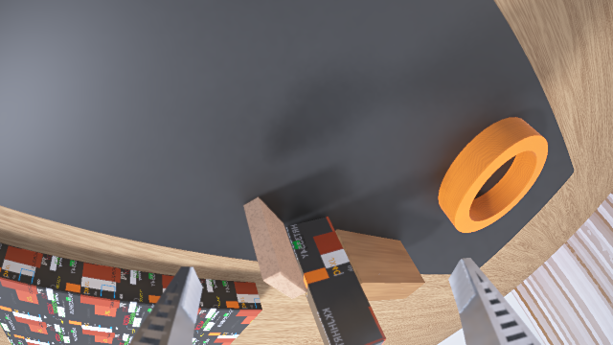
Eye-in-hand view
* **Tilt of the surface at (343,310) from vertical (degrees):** 0
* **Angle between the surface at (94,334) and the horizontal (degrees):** 0
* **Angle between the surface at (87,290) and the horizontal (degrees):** 89
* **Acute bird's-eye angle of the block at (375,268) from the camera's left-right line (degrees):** 35
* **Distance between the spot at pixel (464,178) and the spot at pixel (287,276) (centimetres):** 14.0
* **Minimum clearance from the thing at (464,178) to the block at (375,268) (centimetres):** 4.5
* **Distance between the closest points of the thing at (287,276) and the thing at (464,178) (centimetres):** 12.3
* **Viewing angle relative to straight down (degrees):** 45
